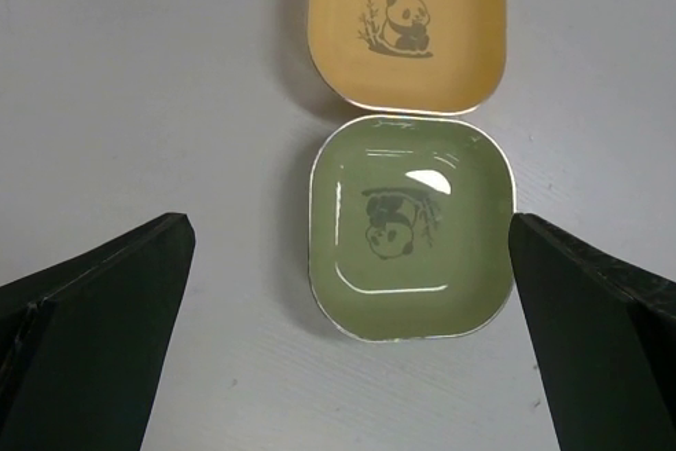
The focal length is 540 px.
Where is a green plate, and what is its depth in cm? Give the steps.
Pixel: (412, 194)
Edges: (411, 117), (411, 337)
Size in the image = 337 − 117 = 220 px
True size ≈ 14.6 cm
Distance from the camera = focal length × true size ÷ size in the image = 540 × 14.6 ÷ 220 = 35.8 cm
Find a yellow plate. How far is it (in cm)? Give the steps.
Pixel: (407, 18)
Edges: (309, 4), (504, 13)
Size in the image = √((504 − 309)² + (13 − 4)²) = 195 px
True size ≈ 14.1 cm
Distance from the camera = focal length × true size ÷ size in the image = 540 × 14.1 ÷ 195 = 39.0 cm
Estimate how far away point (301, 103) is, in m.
0.365
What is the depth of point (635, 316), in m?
0.082
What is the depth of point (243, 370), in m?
0.338
